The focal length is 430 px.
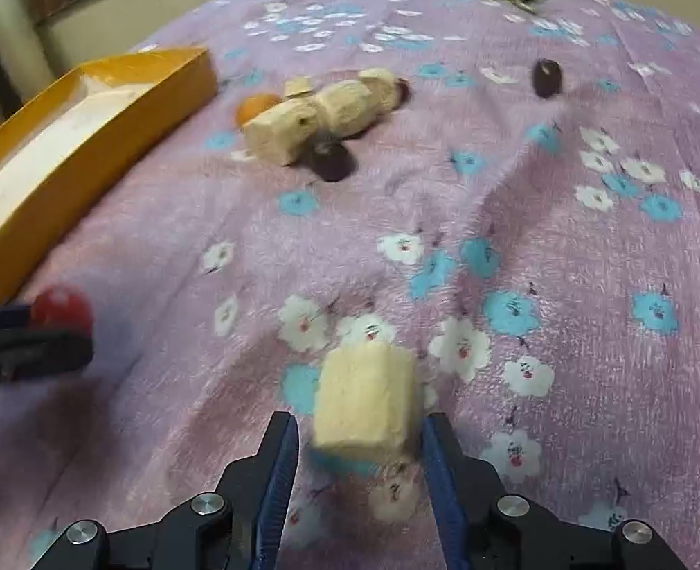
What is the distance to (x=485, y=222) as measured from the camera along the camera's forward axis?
179mm

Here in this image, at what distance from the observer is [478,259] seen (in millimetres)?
167

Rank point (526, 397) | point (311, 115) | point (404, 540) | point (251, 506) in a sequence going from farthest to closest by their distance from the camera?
point (311, 115)
point (526, 397)
point (404, 540)
point (251, 506)

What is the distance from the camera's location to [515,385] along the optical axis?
0.439 feet

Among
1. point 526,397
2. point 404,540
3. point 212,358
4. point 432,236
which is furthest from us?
point 432,236

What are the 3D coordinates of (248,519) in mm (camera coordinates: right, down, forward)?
(-20, 45, 71)

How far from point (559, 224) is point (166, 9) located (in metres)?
1.69

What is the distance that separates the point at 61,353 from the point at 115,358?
3.9cm

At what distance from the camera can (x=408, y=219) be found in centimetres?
18.8

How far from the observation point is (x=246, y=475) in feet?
0.28

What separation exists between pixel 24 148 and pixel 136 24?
1.42 metres

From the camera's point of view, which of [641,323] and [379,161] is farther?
[379,161]

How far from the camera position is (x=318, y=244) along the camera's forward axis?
187mm

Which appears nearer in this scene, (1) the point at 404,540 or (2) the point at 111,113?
(1) the point at 404,540

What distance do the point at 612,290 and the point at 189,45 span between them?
0.51m

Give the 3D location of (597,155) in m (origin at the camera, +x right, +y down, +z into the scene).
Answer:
(0.141, -0.076, 0.206)

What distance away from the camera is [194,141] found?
270mm

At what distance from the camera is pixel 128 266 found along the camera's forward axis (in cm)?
20.0

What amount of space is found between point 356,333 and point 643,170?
0.19 m

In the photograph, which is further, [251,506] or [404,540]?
[404,540]

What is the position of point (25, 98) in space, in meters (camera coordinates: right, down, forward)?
(-1.417, -0.847, 1.335)

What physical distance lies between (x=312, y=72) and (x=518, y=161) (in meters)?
0.19

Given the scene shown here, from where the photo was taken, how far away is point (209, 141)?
0.27 meters
